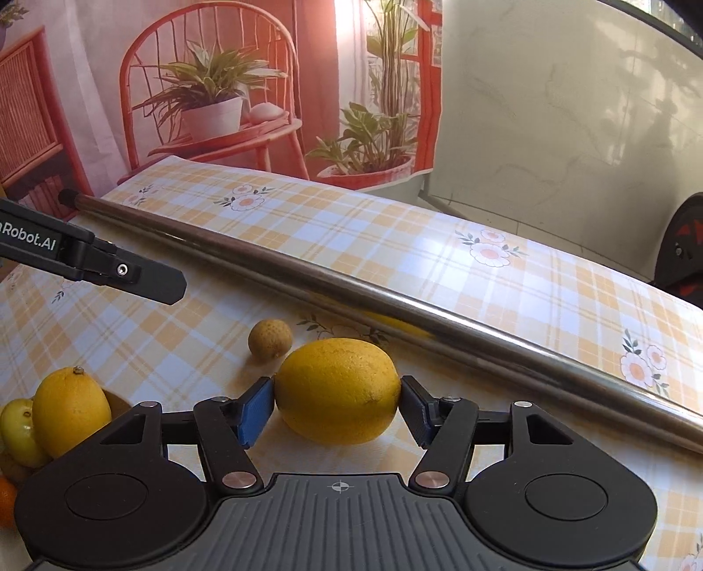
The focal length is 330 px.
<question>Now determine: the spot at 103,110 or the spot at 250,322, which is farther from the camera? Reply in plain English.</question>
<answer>The spot at 103,110 sits farther back.</answer>
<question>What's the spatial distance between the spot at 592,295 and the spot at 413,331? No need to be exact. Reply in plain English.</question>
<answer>approx 19 centimeters</answer>
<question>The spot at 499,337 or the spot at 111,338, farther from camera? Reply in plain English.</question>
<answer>I'd go with the spot at 111,338.</answer>
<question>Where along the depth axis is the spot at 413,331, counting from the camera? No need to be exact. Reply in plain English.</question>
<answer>About 20 centimeters from the camera.</answer>
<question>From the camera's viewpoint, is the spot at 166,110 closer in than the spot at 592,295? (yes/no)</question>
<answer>No.</answer>
